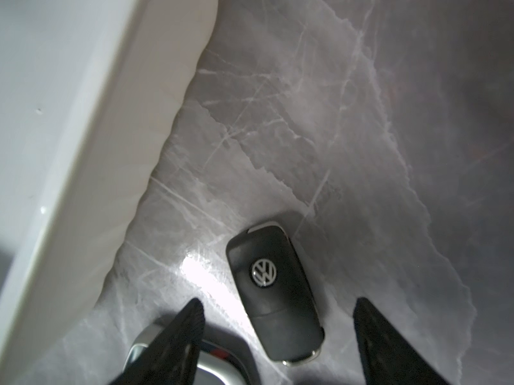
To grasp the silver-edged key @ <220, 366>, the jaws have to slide left.
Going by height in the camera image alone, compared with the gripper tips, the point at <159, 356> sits lower.
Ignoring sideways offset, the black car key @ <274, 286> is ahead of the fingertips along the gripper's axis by 0.01 m.
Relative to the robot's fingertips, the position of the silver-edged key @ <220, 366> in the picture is lower.
